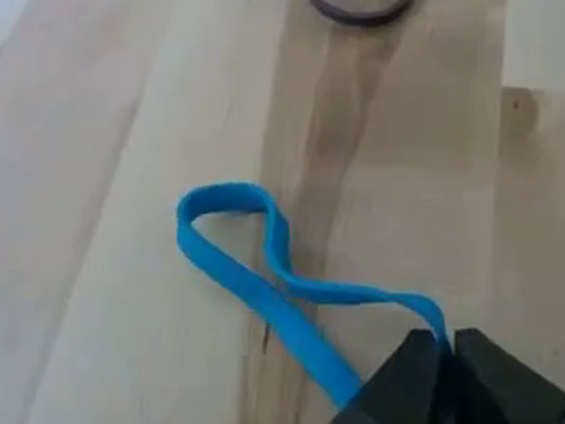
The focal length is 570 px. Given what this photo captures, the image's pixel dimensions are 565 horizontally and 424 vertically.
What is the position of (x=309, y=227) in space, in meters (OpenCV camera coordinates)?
(0.006, 0.003, 0.126)

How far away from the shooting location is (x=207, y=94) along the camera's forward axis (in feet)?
0.490

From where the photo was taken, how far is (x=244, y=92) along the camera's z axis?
14.7cm

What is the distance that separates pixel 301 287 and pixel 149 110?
0.063m

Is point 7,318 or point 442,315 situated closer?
point 442,315

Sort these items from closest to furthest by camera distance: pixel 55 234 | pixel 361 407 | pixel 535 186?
pixel 361 407 < pixel 535 186 < pixel 55 234

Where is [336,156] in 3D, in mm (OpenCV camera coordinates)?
(13, -13, 133)

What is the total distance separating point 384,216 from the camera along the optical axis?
0.404 ft

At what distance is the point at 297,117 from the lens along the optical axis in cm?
14.0

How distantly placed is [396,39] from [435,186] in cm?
4.3

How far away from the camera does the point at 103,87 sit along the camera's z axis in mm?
158

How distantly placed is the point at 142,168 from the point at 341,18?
2.42 inches

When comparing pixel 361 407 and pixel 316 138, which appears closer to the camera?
pixel 361 407

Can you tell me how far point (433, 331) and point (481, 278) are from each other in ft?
0.050

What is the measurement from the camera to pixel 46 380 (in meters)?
0.125

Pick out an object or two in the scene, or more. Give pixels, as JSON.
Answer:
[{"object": "blue rubber band", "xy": [251, 253]}]

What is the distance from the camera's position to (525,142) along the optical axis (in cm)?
12.3

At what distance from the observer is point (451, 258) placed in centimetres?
11.5
